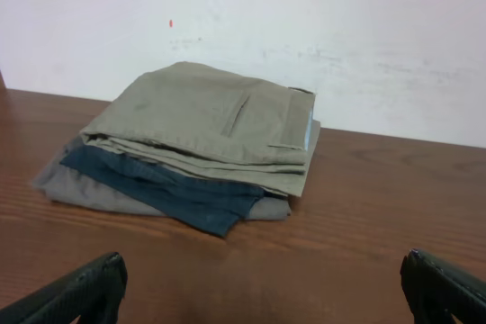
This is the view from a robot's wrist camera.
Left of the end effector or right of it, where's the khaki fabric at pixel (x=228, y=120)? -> left
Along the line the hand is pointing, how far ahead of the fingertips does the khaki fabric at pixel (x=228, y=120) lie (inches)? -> 13.1 inches
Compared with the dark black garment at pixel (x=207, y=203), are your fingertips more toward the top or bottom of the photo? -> bottom
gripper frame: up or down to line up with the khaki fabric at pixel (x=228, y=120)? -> down
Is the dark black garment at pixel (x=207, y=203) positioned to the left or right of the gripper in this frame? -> left
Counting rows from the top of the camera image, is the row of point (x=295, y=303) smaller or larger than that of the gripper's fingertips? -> larger
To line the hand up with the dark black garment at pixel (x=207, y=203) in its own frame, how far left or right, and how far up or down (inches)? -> left: 2.6 inches, down: 4.6 inches
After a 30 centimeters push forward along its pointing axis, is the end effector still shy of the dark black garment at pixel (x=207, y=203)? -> nope
